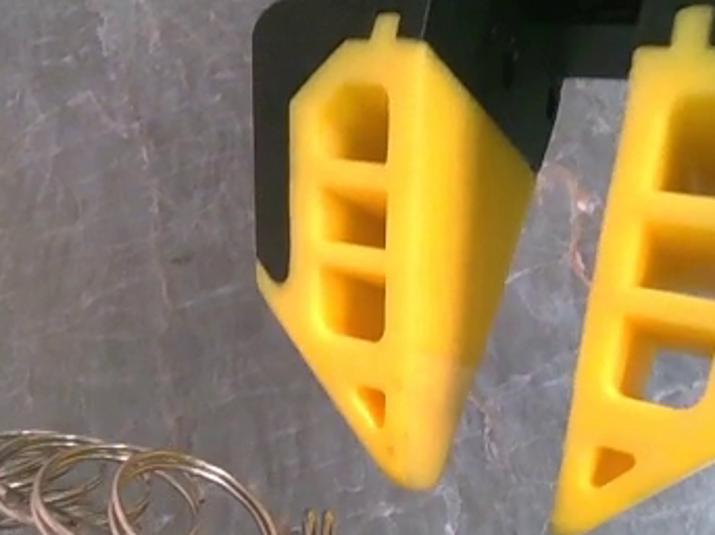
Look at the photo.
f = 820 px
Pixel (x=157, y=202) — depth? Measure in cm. 33.6
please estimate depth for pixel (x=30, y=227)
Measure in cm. 33.5
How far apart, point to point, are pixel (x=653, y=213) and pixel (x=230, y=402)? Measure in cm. 21.7
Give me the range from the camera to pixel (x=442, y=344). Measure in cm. 12.0
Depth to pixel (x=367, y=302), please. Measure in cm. 12.2
